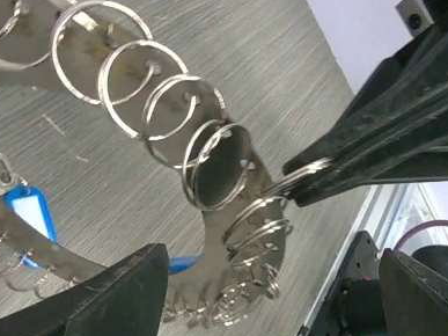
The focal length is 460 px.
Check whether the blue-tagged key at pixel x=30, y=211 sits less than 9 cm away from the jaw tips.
No
